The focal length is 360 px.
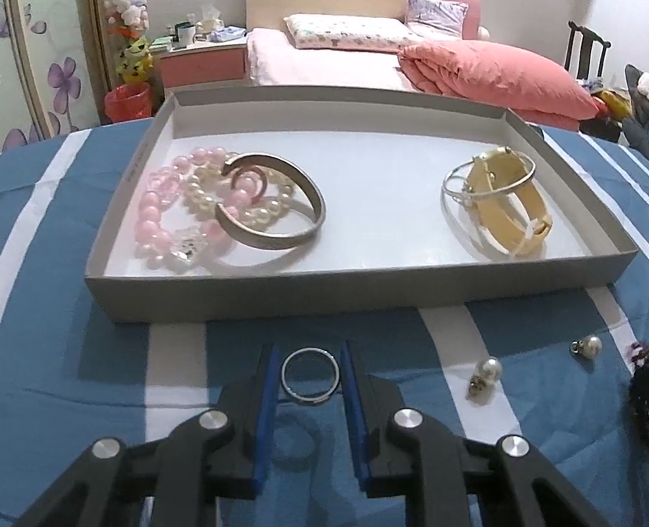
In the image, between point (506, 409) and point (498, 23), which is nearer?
point (506, 409)

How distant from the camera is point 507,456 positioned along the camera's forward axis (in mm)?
62

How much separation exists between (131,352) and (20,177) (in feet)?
0.791

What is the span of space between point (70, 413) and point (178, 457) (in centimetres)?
10.1

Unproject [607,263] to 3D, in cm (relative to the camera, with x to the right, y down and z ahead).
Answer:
(17.9, 0.0, 17.2)

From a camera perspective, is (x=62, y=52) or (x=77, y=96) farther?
(x=77, y=96)

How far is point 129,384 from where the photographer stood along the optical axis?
132 millimetres

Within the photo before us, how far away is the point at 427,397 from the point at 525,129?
0.923 feet

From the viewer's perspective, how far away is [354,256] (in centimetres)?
19.4

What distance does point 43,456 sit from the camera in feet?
0.330

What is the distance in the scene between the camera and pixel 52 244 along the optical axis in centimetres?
18.1

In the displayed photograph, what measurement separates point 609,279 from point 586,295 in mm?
29

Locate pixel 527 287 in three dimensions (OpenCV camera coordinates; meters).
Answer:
(0.113, 0.013, 0.175)

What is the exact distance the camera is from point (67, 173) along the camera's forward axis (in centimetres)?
23.5

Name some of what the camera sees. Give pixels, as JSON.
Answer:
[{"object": "thin silver ring", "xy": [310, 375]}]

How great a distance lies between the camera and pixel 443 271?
149 mm

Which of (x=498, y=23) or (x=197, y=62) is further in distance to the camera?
(x=498, y=23)

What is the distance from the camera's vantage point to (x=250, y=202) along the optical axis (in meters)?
0.201
